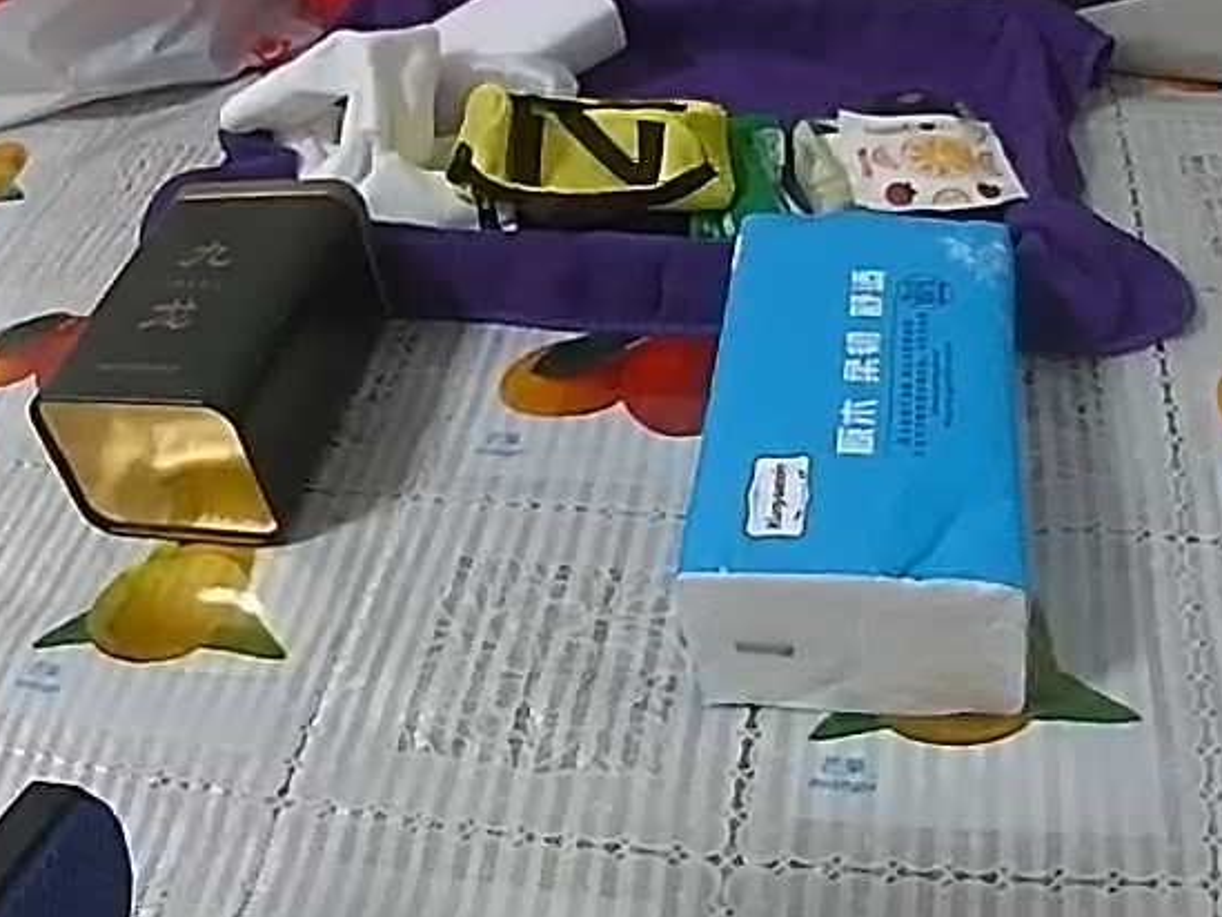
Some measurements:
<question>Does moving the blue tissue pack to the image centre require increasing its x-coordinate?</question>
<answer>no</answer>
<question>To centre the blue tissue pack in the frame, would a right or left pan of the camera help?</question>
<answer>right</answer>
